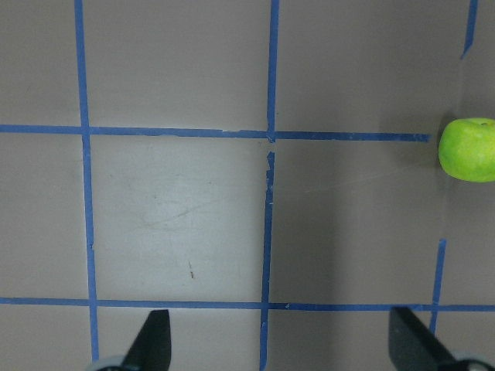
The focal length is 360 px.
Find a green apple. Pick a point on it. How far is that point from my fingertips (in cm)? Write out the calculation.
Where the fingertips would meet: pixel (277, 315), depth ≈ 16.0 cm
Green apple: pixel (466, 148), depth ≈ 40.4 cm
Forward = object depth − fingertip depth = 40.4 − 16.0 = 24.4 cm
Right of the fingertips ≈ 23.3 cm
Down from the fingertips ≈ -10.1 cm
Straight-line distance = √(forward² + right² + down²) = √(24.4² + 23.3² + (-10.1)²) = 35.2 cm
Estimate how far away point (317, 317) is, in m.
0.509
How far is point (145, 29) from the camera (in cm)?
43.9
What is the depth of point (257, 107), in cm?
45.7
